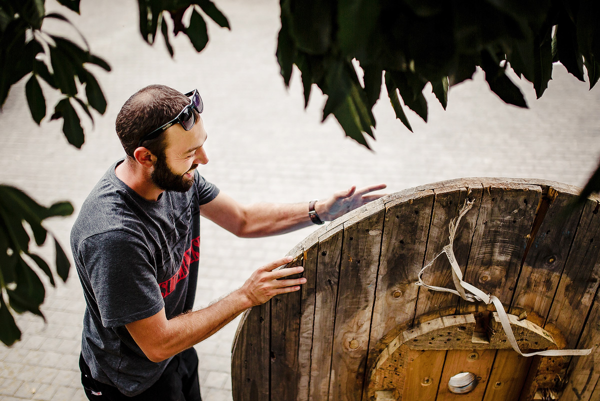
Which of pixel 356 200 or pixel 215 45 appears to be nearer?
pixel 356 200

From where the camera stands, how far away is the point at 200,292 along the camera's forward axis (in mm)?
4293

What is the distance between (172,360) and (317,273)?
106 centimetres

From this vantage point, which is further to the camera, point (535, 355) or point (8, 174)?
point (8, 174)

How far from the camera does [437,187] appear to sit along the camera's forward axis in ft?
4.96

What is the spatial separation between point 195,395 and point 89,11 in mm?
11740

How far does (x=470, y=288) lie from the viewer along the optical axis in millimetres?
1604

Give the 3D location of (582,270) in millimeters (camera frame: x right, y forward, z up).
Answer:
(992, 1601, -244)

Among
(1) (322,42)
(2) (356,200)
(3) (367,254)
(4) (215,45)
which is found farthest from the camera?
(4) (215,45)

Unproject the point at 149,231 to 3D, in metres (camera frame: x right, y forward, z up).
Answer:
(-0.60, 1.82, -0.12)

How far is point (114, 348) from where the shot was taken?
1.91 m

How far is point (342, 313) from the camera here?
5.62 ft

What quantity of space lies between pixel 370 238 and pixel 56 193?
497 centimetres

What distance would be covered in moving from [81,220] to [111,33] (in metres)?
9.93

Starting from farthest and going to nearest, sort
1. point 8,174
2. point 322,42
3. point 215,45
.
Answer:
point 215,45, point 8,174, point 322,42

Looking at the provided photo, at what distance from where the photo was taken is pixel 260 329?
5.71 feet

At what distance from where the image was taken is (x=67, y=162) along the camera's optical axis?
6.07m

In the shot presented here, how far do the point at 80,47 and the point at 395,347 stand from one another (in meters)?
1.45

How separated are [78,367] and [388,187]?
3664mm

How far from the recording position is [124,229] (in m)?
1.68

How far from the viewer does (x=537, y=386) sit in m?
1.85

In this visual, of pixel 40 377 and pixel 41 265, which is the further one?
pixel 40 377

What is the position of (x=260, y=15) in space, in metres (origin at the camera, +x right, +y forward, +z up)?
(-1.00, 11.58, 4.70)
